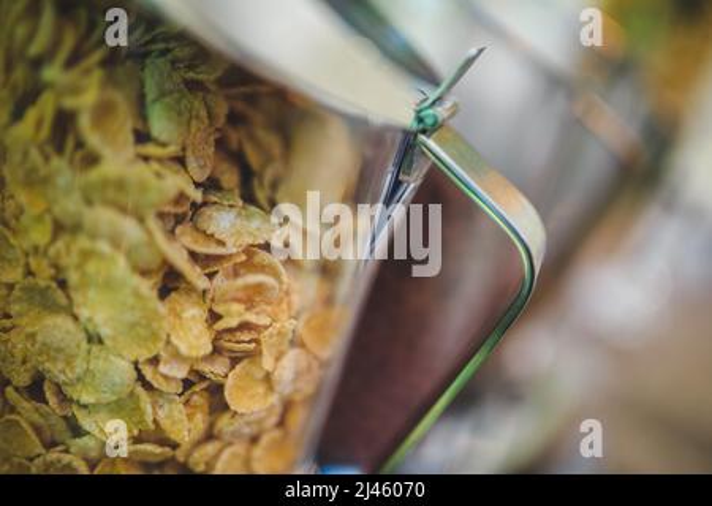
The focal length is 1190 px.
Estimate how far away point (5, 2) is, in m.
0.303
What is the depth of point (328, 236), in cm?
33.4
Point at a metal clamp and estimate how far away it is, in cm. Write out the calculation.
Location: (499, 214)
Opposite edges: (391, 470), (480, 52)
Apparent span = √((480 - 391)² + (470 - 52)²) = 427 px
Physical span ≈ 11.5 cm
Distance from the camera = focal length · physical span / apparent span = 1190 · 11.5 / 427 = 32.0 cm
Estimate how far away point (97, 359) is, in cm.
31.3
